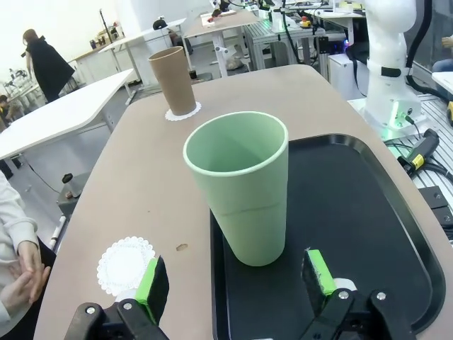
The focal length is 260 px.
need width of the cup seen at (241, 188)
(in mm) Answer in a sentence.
The span of the cup seen at (241, 188) from edge to edge is 73 millimeters.
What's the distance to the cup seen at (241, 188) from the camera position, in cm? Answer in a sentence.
The camera is separated from the cup seen at (241, 188) by 18.4 centimeters.
